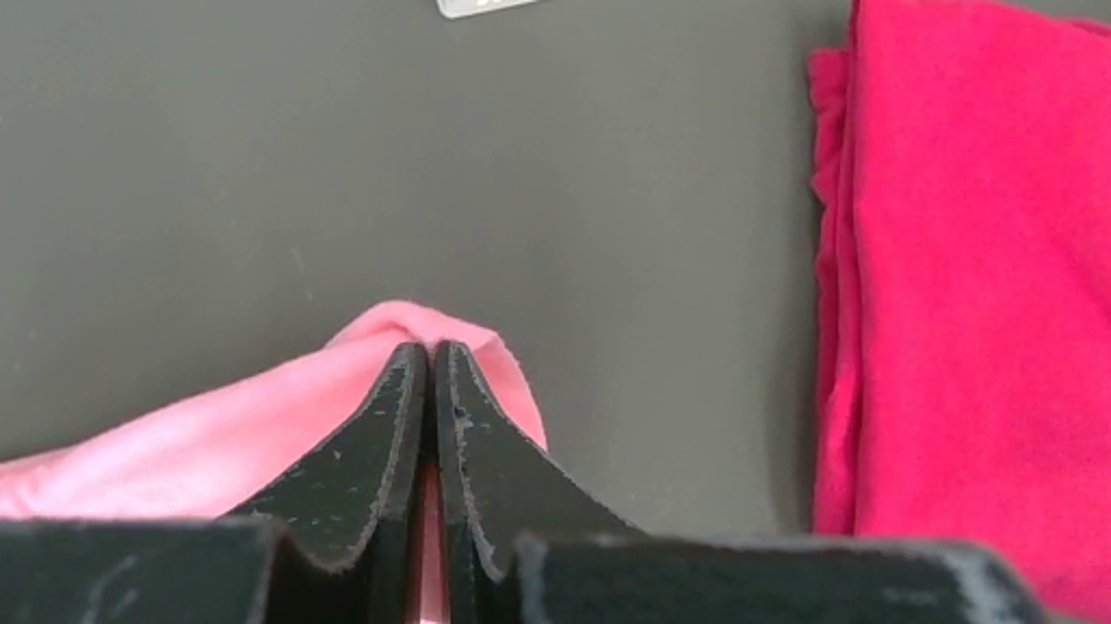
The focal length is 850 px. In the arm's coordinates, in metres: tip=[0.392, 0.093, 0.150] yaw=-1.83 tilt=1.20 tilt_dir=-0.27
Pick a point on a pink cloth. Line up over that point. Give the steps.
Pink cloth: pixel (982, 128)
Spot straight below the gripper: (425, 438)
Error right in the picture ≈ 0.185 m
Error up in the picture ≈ 0.098 m
Picture right, in the arm's axes = (cos(yaw), sin(yaw)) = (cos(-1.83), sin(-1.83)) = (-0.256, -0.967)
Picture up, in the arm's axes = (-sin(yaw), cos(yaw)) = (0.967, -0.256)
Move = error right × picture right + error up × picture up = 0.185 × (-0.256, -0.967) + 0.098 × (0.967, -0.256) = (0.047, -0.204) m
Target = tip + move = (0.392, 0.093) + (0.047, -0.204) = (0.439, -0.111) m
Distance to move = √(0.047² + (-0.204)²) = 0.209 m
Lined up already (within 0.02 m)? 0.209 ≥ 0.02, so no
